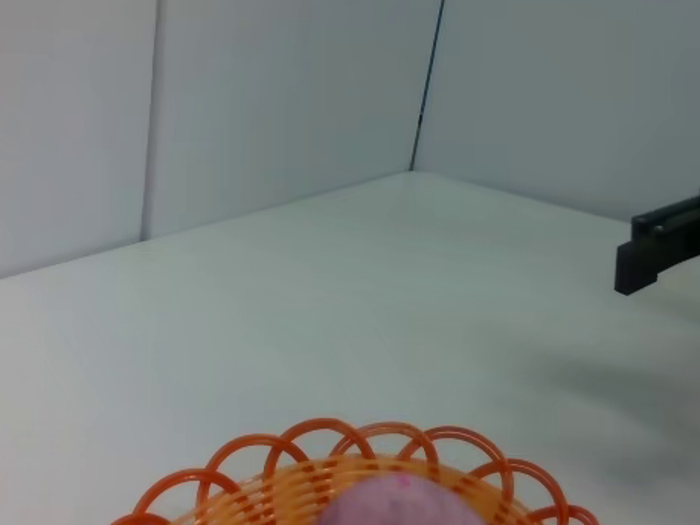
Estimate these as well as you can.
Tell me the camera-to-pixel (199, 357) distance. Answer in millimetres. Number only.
453

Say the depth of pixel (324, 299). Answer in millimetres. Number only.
549

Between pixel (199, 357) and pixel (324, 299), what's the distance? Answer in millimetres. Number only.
115

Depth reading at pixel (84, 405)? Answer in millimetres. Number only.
394

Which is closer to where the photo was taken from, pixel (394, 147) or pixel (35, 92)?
pixel (35, 92)

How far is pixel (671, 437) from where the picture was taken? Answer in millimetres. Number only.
448

